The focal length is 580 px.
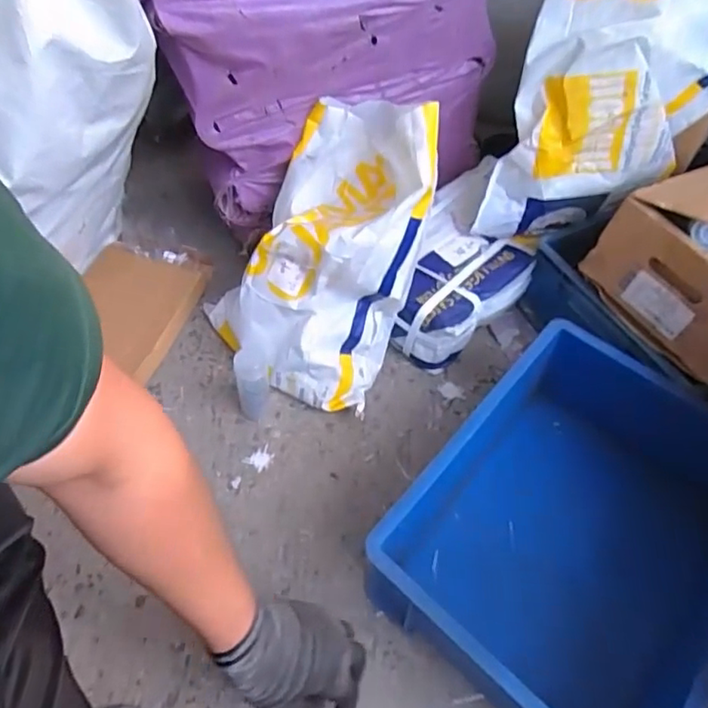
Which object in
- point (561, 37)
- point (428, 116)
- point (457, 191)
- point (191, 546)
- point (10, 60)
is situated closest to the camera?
point (191, 546)

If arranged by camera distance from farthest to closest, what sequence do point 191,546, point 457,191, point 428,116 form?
point 457,191 → point 428,116 → point 191,546

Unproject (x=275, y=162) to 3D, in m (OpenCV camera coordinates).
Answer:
(-0.122, -0.295, 0.851)

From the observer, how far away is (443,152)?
94.7cm

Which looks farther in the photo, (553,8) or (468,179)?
(468,179)

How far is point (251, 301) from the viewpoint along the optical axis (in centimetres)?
79.9

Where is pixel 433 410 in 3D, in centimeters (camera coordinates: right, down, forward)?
(11.2, 7.4, 86.1)

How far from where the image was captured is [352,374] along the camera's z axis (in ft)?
2.759

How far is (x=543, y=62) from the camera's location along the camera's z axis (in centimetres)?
74.0

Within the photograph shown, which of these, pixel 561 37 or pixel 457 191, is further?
pixel 457 191

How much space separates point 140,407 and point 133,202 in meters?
0.819

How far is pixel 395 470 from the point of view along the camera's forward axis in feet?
2.628

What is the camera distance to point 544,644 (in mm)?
687

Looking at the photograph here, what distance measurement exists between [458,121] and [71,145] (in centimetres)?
57.9

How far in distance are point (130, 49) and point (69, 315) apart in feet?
1.363

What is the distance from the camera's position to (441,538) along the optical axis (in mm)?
756

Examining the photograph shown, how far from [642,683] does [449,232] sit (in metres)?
0.590

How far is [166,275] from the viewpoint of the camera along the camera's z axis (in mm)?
934

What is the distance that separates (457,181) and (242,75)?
40.7cm

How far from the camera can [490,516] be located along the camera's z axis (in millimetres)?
770

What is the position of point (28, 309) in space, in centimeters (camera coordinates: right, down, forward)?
(-14.0, -2.0, 24.2)

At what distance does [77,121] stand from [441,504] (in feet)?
2.053

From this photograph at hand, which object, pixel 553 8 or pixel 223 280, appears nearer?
pixel 553 8
